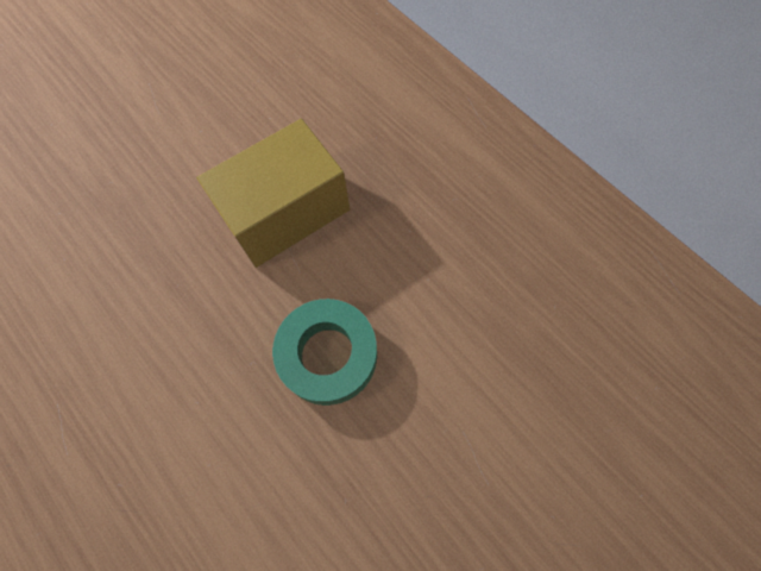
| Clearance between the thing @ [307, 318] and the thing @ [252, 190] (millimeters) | 46 |
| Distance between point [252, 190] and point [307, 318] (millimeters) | 82 |
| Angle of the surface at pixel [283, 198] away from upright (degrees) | 89 |
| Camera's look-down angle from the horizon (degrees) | 69 |
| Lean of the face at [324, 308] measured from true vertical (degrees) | 90 |
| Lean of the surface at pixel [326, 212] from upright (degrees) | 0 |
